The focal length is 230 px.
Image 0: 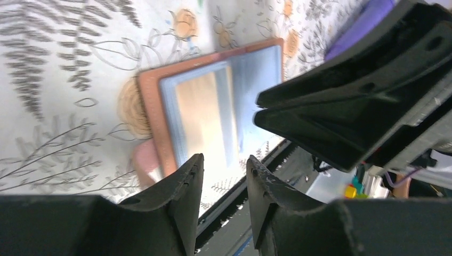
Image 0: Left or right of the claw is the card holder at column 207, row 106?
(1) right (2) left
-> (2)
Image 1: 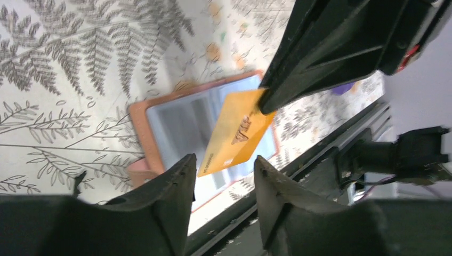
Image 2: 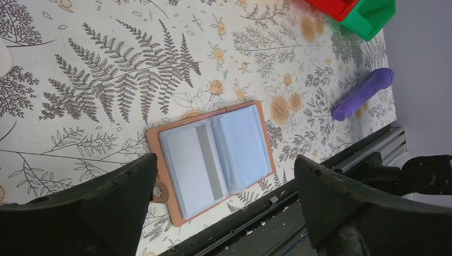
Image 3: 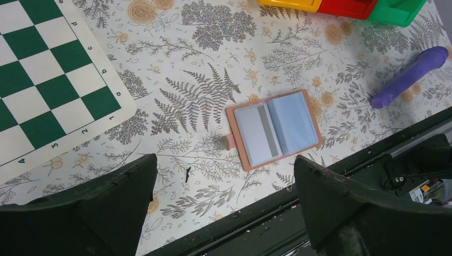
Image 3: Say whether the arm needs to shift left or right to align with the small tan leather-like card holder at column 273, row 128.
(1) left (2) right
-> (2)
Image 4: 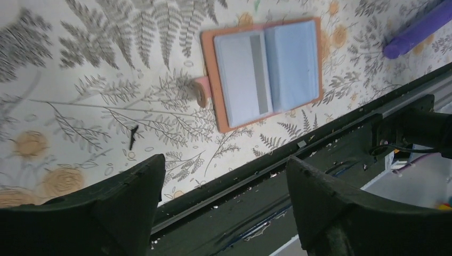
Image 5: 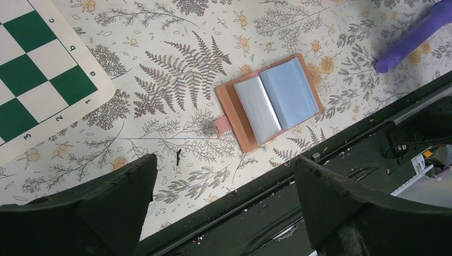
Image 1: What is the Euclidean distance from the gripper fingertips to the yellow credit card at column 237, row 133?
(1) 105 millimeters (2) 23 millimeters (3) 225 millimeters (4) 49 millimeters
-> (2)
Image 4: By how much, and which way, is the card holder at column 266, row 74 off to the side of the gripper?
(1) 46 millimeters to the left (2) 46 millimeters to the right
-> (2)
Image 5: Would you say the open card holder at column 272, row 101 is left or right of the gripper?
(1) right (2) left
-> (1)
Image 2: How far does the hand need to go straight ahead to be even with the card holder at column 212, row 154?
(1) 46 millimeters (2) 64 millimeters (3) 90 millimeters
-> (2)
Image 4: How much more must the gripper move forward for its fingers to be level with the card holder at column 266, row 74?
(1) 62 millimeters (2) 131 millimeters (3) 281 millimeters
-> (2)
